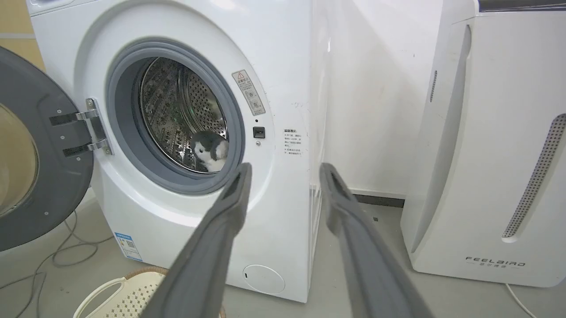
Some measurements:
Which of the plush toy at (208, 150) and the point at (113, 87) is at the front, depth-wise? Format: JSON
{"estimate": "point at (113, 87)"}
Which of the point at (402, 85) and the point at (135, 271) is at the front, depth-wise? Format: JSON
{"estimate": "point at (135, 271)"}
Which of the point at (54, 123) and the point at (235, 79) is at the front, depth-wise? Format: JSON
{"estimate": "point at (235, 79)"}
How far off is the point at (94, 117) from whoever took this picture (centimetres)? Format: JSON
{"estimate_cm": 49.7}
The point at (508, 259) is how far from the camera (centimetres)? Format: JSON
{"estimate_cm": 53.8}
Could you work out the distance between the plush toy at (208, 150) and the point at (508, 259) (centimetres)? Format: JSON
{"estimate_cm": 86.7}
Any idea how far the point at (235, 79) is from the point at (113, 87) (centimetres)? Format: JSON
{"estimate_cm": 29.2}
